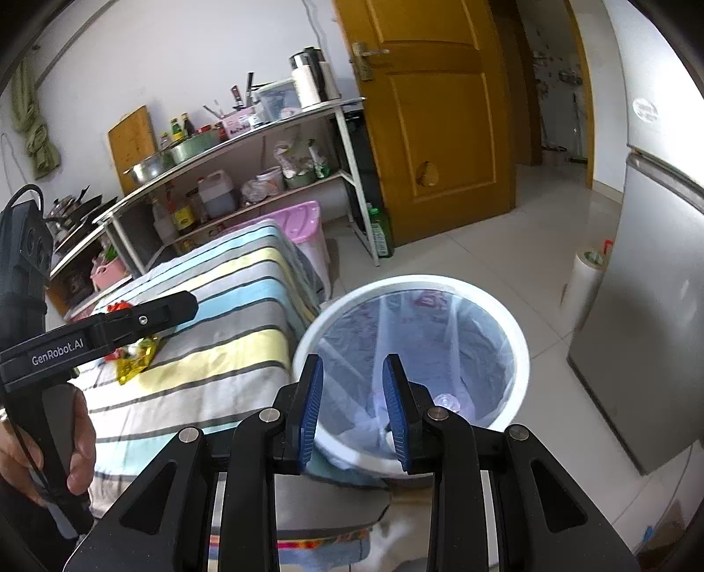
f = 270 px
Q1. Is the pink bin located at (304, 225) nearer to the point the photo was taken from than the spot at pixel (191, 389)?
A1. no

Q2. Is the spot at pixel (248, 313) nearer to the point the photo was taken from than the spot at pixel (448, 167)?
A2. yes

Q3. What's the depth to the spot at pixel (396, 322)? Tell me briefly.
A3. It's about 0.37 meters away.

